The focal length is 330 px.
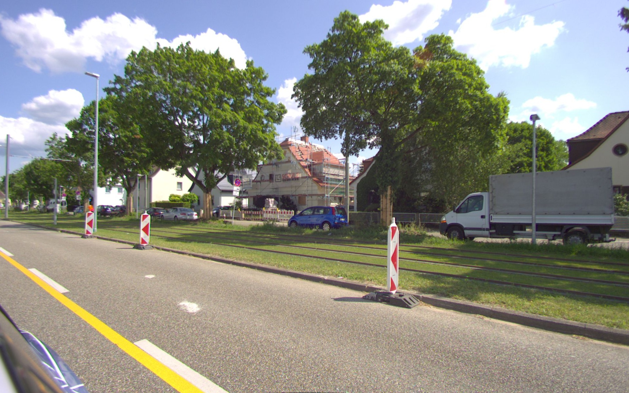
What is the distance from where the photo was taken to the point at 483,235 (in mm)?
13402

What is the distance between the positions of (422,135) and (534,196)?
7966 millimetres

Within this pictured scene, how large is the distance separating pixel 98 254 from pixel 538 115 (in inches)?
600

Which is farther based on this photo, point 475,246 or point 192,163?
point 192,163

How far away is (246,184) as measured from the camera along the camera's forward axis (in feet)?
145

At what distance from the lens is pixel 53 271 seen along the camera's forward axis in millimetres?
6996

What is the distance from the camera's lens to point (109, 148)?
3963cm

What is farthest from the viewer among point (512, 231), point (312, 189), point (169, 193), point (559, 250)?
point (169, 193)

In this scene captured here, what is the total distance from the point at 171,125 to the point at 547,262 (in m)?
24.5

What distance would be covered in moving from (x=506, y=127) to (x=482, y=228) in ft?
14.0

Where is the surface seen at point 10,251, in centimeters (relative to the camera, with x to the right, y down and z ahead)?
(-952, 173, 1041)

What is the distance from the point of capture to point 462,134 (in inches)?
553

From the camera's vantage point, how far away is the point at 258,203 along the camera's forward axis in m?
40.1

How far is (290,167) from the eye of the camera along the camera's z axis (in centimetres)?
4021

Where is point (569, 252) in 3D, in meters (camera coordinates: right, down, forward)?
(8.08, 1.73, 10.18)

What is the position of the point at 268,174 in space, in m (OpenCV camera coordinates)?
(-5.36, -2.65, 42.82)

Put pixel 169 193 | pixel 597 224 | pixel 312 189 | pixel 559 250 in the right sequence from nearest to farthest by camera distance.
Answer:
pixel 559 250 → pixel 597 224 → pixel 312 189 → pixel 169 193

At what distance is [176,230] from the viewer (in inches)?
858

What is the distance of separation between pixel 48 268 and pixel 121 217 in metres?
35.4

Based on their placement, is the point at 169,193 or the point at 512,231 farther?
the point at 169,193

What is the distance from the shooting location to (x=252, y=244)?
13204 millimetres

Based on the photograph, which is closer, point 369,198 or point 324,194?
point 369,198

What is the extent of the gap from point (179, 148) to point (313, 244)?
1718cm
